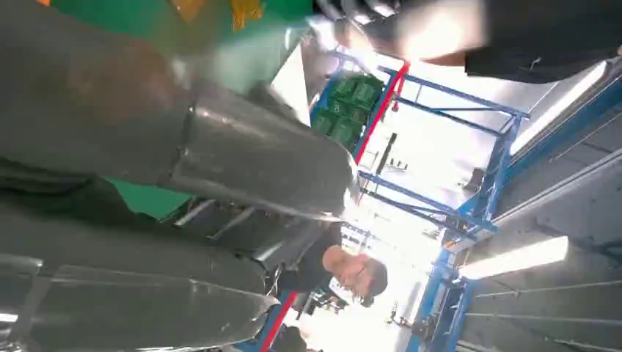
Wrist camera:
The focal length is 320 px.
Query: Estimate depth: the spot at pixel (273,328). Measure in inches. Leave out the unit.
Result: 92.1
